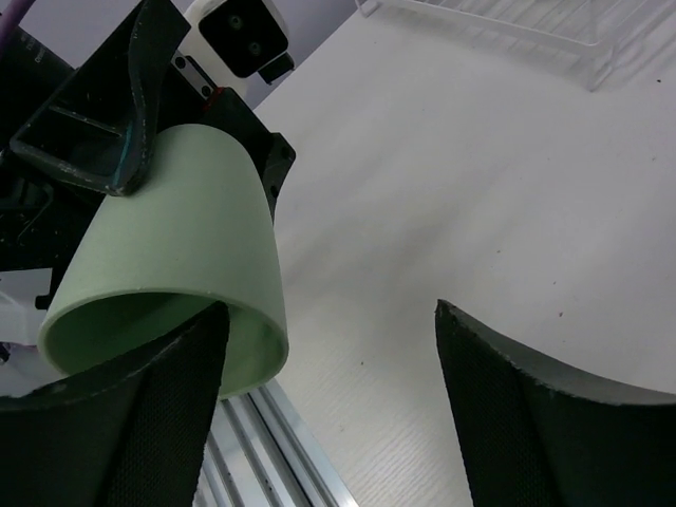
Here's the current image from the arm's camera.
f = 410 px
left or right of the jaws: the mint cup at x=172, y=248
A. right B. left
=> B.
Forward distance along the approach axis, fingertips to the rack at x=593, y=31?
A. 16.4 cm B. 69.4 cm C. 142.8 cm D. 33.7 cm
=> D.
left or right for the rack at x=593, y=31
A. left B. right
=> B.
From this vantage point, how far off is the mint cup at x=172, y=248?
A. 3.1 cm B. 11.8 cm C. 6.1 cm
=> B.
